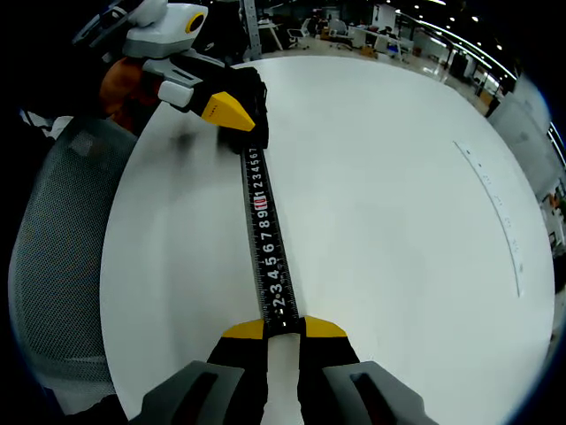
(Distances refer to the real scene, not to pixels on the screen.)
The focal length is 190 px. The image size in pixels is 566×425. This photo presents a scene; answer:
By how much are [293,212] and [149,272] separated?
151 mm

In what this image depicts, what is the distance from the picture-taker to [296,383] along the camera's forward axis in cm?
10.4

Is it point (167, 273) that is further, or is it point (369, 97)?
point (369, 97)

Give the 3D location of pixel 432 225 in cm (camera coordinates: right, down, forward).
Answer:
(15.3, 0.0, 15.1)

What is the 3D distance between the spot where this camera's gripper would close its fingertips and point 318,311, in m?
0.02

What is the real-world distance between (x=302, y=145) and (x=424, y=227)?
0.518ft

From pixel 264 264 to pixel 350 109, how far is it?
253 millimetres

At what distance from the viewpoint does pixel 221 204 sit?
170mm

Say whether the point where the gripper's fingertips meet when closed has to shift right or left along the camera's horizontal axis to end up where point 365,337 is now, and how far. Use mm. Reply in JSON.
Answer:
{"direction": "right", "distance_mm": 58}

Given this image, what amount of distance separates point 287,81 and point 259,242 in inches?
12.54

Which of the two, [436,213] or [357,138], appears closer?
[436,213]

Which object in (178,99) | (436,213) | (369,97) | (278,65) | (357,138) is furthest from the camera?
(278,65)

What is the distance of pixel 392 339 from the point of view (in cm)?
11.3

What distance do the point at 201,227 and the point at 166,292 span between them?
2.72 inches

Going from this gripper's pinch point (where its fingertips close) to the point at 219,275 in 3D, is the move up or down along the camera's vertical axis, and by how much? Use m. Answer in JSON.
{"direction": "up", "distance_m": 0.021}

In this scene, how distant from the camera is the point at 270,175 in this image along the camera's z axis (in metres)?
0.18

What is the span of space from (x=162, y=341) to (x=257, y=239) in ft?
0.43

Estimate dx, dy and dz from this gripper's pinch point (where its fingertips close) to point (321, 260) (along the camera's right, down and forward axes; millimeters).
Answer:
(24, -34, 18)

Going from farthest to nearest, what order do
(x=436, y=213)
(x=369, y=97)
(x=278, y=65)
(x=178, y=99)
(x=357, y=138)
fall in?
1. (x=278, y=65)
2. (x=369, y=97)
3. (x=357, y=138)
4. (x=436, y=213)
5. (x=178, y=99)

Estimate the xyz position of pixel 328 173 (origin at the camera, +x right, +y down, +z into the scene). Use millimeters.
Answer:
(43, -51, 178)

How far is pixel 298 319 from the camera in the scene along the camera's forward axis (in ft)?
0.35

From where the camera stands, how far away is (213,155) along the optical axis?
0.20 m

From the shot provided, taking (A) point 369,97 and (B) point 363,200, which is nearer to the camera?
(B) point 363,200

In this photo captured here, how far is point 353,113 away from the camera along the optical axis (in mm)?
225

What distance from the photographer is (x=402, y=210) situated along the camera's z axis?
6.26 inches

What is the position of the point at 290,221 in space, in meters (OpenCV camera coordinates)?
(0.004, -0.003, 0.158)

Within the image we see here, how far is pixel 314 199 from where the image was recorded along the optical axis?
166 mm
